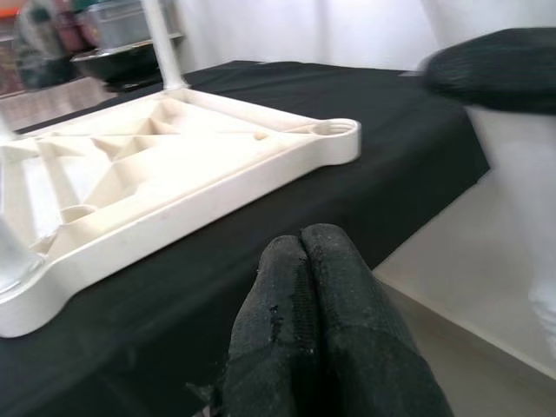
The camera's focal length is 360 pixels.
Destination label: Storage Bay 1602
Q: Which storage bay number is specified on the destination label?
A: Storage Bay 1602.
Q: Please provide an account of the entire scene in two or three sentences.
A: A white plastic frame with ribbed compartments and upright posts rests on a surface covered in black material. Dark, padded-looking gripper fingers extend from the bottom edge, and another dark object appears at the upper right. Blurred items are visible in the background at the upper left, with pale surfaces behind and to the right.
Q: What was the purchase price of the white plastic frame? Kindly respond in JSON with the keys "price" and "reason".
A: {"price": null, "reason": "The price cannot be determined from the photograph."}
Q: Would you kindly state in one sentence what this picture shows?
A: The picture shows a white plastic frame with upright posts on a black-covered surface, viewed from just behind dark gripper fingers.
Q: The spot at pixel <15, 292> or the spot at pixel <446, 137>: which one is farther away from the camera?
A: the spot at pixel <446, 137>
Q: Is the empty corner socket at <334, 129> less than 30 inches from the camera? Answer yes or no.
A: yes
